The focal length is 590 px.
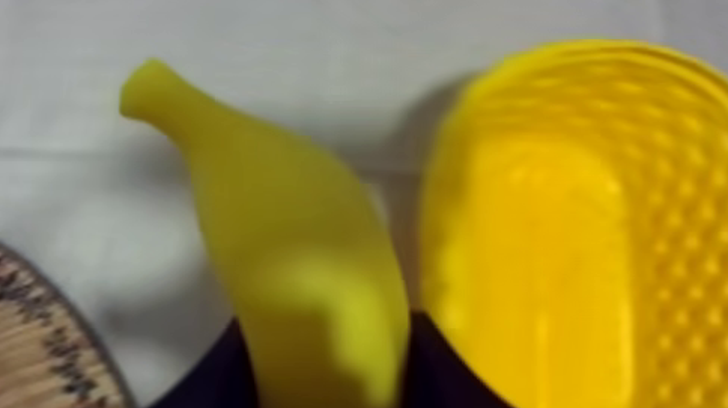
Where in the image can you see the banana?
(297,289)

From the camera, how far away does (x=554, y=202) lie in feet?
1.045

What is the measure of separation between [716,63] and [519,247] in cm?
22.0

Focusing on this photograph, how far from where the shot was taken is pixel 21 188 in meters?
0.274

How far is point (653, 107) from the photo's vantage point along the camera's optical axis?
0.271m

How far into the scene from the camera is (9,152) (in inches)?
10.84

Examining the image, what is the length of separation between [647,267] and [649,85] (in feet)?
0.370

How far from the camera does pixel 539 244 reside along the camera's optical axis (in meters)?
0.314

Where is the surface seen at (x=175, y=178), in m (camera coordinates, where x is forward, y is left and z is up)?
(0.289, 0.096, 0.014)

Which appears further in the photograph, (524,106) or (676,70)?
(524,106)

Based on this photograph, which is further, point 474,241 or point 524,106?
point 474,241

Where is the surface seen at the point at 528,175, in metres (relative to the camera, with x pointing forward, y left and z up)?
(0.318, -0.092, 0.016)

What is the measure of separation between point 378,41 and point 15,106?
0.678 ft

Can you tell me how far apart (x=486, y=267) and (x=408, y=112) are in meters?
0.093

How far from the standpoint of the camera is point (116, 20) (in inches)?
11.64

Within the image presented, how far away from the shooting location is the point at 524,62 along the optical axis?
0.210 meters

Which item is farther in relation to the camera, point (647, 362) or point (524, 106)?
point (647, 362)

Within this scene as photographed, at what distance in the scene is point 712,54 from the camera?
362 mm
